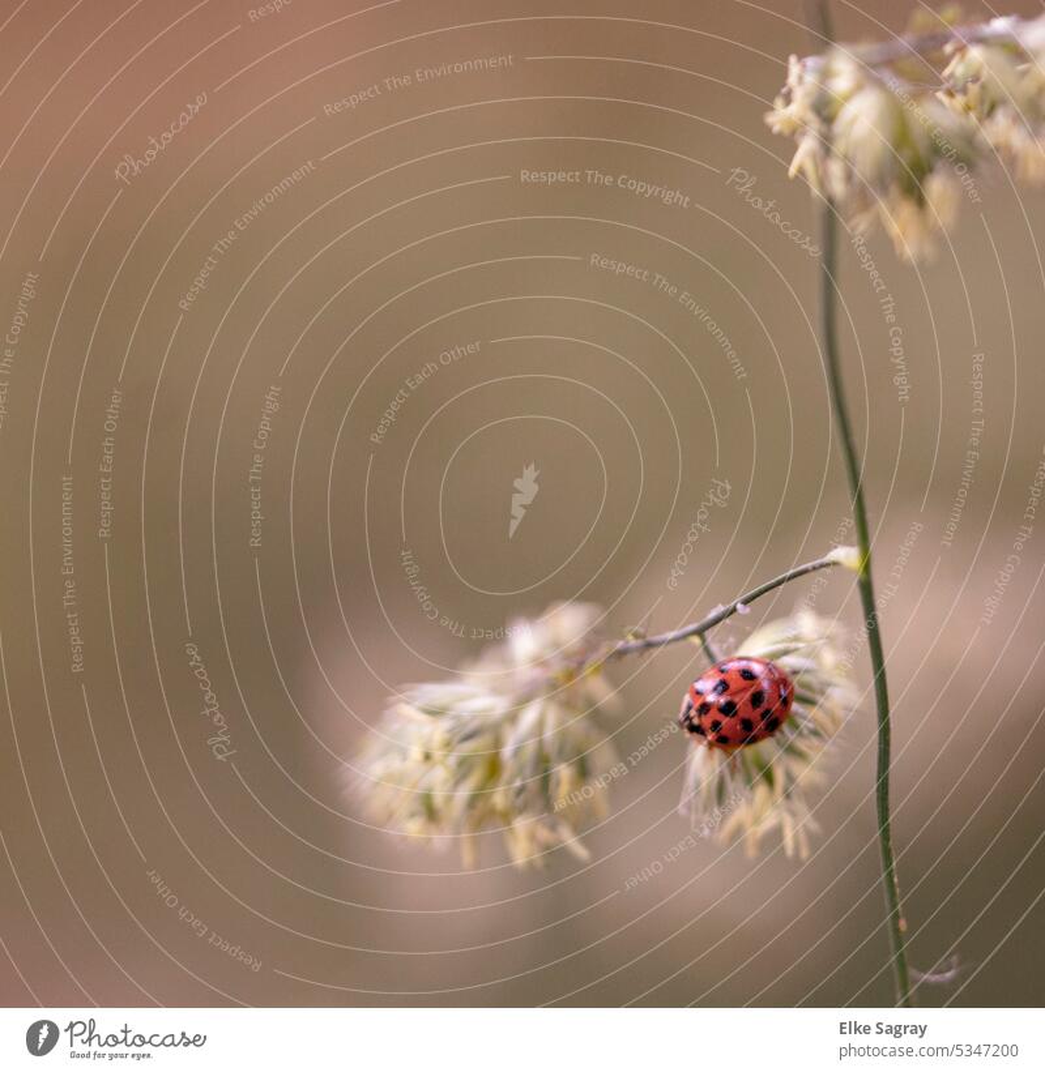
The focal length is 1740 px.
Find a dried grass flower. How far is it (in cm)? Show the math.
Pixel: (500, 744)
Opposite edges: (383, 825), (600, 669)
Span in the image = √((600 − 383)² + (825 − 669)²) = 267 px
Actual span ≈ 1.7 cm
Depth = focal length × actual span / span in the image = 1740 × 1.7 / 267 = 11.1 cm
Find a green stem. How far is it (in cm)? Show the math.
Pixel: (871, 603)
Opposite edges: (826, 199), (904, 1002)
Span in the image = √((904 − 826)² + (1002 − 199)²) = 807 px
Actual span ≈ 4.5 cm
Depth = focal length × actual span / span in the image = 1740 × 4.5 / 807 = 9.7 cm
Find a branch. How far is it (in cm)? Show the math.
Pixel: (728, 607)
Opposite edges: (600, 660), (851, 550)
Span in the image = √((851 − 600)² + (660 − 550)²) = 274 px
Actual span ≈ 1.6 cm
Depth = focal length × actual span / span in the image = 1740 × 1.6 / 274 = 10.2 cm
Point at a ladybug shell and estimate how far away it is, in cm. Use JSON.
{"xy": [738, 703], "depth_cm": 10.5}
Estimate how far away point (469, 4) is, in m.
0.15
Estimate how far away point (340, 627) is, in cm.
15.9
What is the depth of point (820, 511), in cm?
15.5
